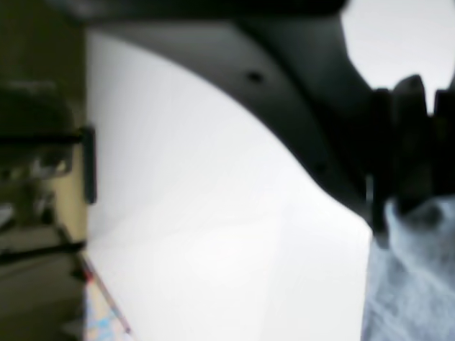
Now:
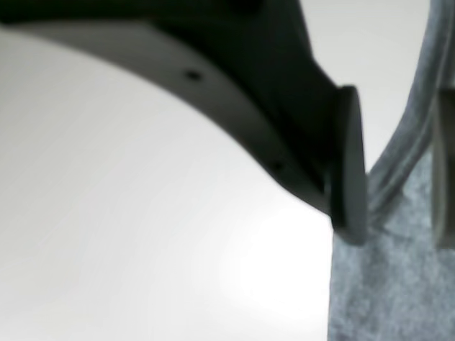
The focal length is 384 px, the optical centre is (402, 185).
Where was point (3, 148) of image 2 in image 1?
[151, 57]
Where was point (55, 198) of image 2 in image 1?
[193, 97]
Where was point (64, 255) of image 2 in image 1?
[204, 141]
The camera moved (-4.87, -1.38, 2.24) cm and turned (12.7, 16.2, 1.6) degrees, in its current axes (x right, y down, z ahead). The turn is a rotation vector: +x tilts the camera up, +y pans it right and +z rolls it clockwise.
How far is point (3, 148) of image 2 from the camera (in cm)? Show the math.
Match in image 1: (151, 57)
Lens distortion: too large to triangulate
Depth ≈ 40.5 cm
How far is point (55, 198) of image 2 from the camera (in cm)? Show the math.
Match in image 1: (193, 97)
Lens distortion: too large to triangulate
Depth ≈ 36.6 cm
